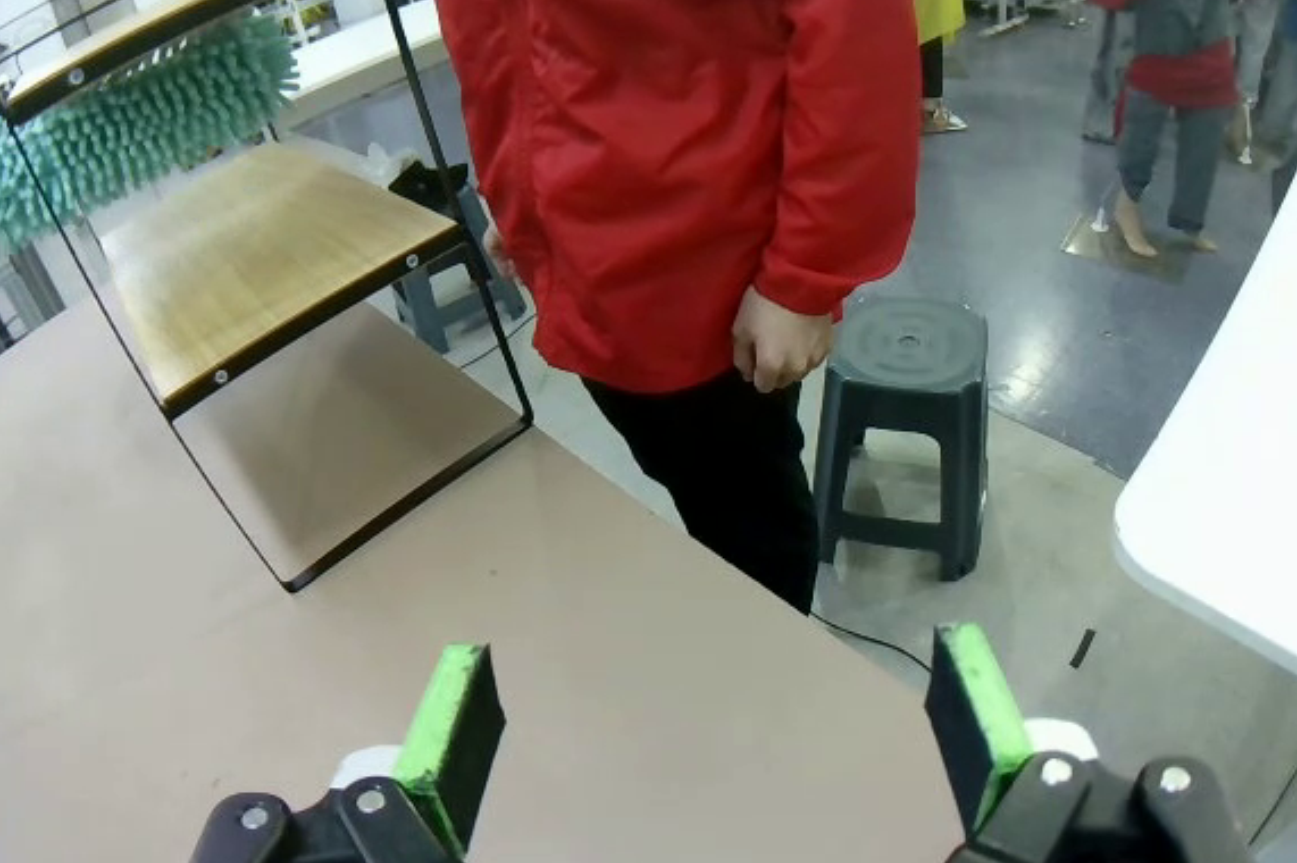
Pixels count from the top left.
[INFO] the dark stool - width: 27.7 cm
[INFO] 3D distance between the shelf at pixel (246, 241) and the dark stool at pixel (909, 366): 101.4 cm
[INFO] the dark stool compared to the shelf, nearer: the shelf
